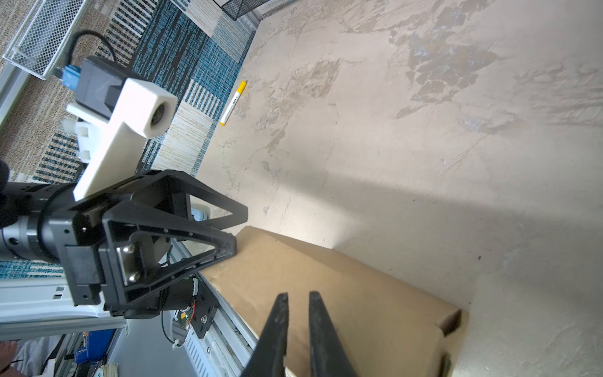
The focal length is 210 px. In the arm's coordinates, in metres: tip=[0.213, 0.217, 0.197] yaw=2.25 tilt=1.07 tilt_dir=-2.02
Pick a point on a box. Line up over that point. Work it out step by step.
Box: pixel (400, 330)
Spot straight below the gripper: (330, 306)
Gap right in the image ≈ 0.034 m
Gap up in the image ≈ -0.008 m
Image right, in the arm's axes = (cos(yaw), sin(yaw)) = (cos(2.25), sin(2.25)) = (-0.628, 0.778)
Image up, in the arm's axes = (-sin(yaw), cos(yaw)) = (-0.778, -0.628)
Move = gap right × image right + gap up × image up = 0.034 × (-0.628, 0.778) + (-0.008) × (-0.778, -0.628) = (-0.015, 0.031) m
New position = tip + move = (0.213, 0.217) + (-0.015, 0.031) = (0.198, 0.248) m
Length of the move = √((-0.015)² + 0.031²) = 0.034 m
Lined up before the move (within 0.02 m)? 0.034 ≥ 0.02, so no
